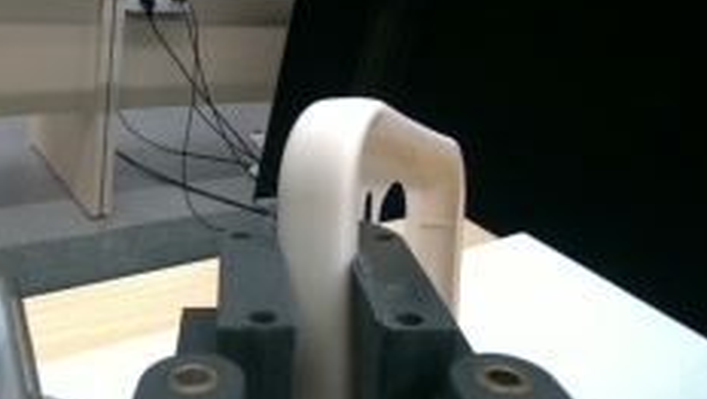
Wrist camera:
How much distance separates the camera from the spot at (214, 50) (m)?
Around 1.766 m.

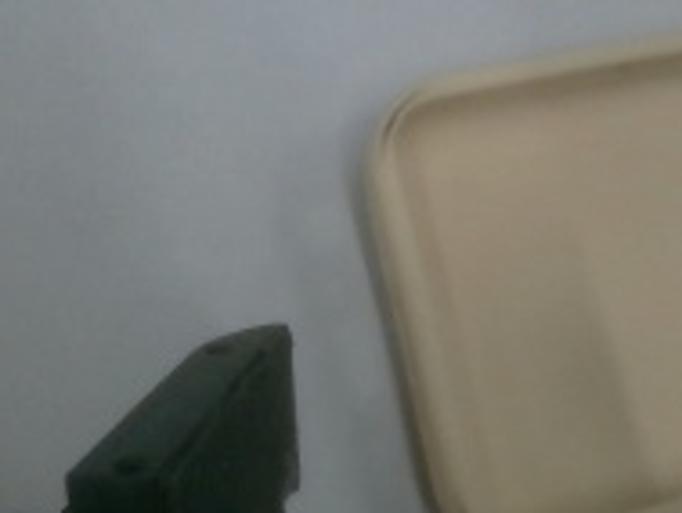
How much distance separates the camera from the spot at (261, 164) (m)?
Around 0.137 m.

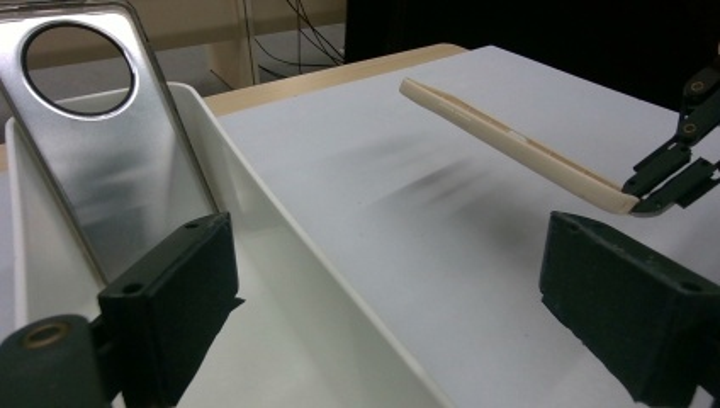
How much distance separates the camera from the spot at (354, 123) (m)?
Around 0.411 m.

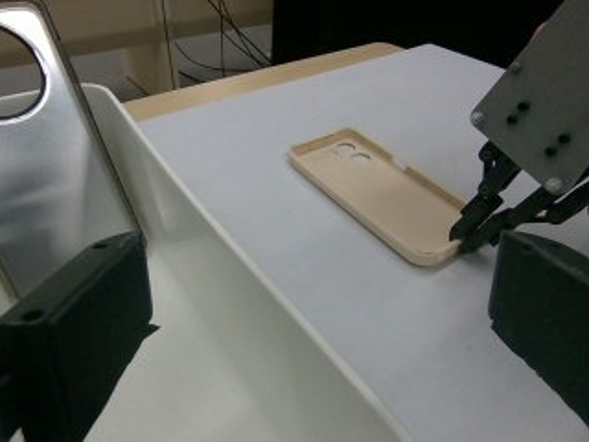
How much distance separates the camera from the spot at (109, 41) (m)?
Around 1.493 m.

